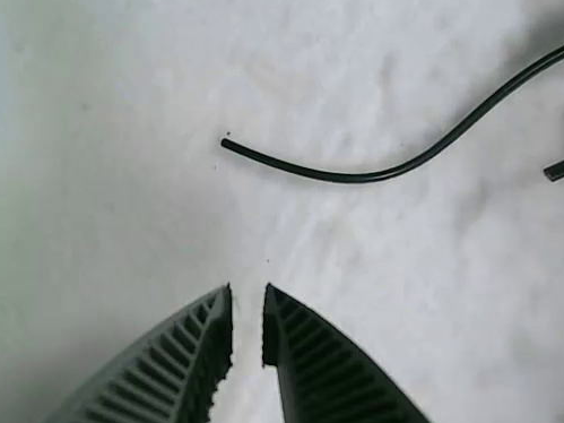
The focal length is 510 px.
How much distance separates the camera from the spot at 152,100? [cm] 16.5
How much is the distance from the spot at 528,85 to the spot at 321,143? [cm] 6.4
The spot at 210,225 is how far from the camera? [cm] 16.0
What is the distance between the camera and the spot at 474,279? [cm] 15.7
how far apart the spot at 417,33 and the spot at 152,100
[cm] 8.7
